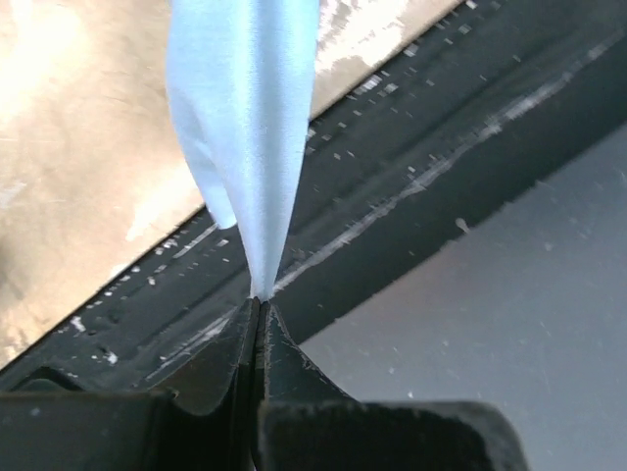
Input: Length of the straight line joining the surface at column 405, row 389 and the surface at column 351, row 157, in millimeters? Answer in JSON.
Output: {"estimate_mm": 189}
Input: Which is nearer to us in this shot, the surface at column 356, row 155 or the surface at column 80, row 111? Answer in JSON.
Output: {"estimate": "surface at column 80, row 111"}
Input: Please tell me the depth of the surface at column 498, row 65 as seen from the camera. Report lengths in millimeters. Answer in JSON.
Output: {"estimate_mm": 220}
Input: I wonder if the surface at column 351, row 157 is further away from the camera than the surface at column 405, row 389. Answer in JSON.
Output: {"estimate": false}
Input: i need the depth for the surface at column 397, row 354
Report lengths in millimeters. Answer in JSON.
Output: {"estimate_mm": 300}
